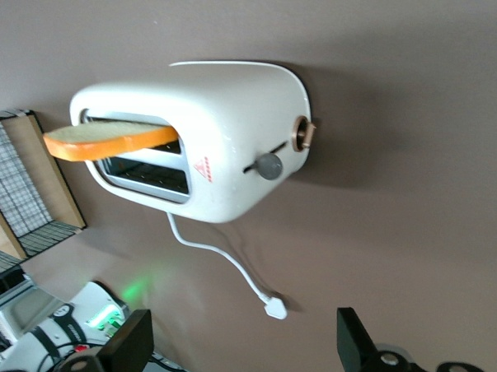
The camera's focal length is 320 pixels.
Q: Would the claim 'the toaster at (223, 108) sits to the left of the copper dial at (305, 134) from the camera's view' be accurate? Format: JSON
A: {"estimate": "yes"}
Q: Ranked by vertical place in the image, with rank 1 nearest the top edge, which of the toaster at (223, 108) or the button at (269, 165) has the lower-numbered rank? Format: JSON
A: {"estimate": "the toaster"}
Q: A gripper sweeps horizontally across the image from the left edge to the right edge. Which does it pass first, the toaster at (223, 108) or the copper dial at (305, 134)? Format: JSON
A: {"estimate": "the toaster"}
